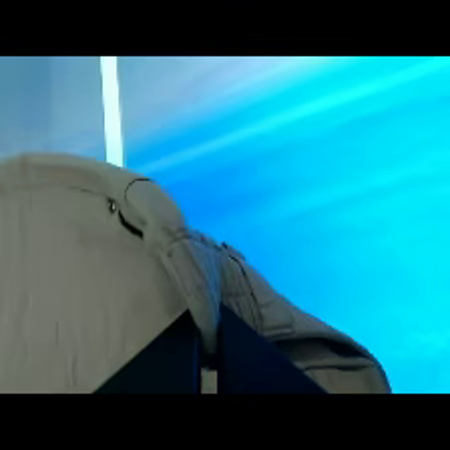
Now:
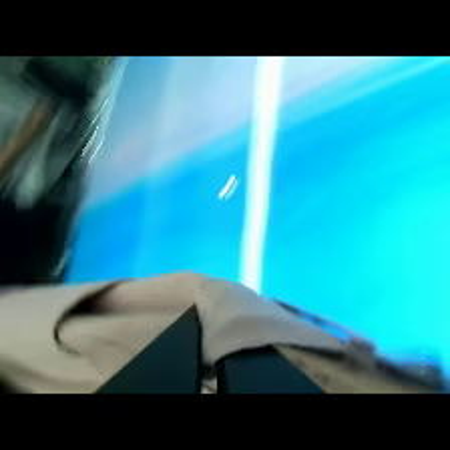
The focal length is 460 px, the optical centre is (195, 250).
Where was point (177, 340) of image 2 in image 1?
on the gripper
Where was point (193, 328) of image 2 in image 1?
on the gripper
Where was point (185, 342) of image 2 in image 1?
on the gripper
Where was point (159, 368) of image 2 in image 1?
on the gripper
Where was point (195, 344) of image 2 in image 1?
on the gripper
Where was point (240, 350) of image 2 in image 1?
on the gripper
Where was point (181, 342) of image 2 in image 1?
on the gripper
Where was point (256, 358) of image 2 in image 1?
on the gripper
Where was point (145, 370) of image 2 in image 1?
on the gripper
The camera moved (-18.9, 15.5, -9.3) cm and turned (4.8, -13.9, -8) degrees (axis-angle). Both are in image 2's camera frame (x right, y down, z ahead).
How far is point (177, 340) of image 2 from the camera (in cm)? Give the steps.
In image 1: it moves with the camera, so can't triangulate
Depth ≈ 13.1 cm
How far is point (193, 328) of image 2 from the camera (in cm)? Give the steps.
In image 1: it moves with the camera, so can't triangulate
Depth ≈ 14.0 cm
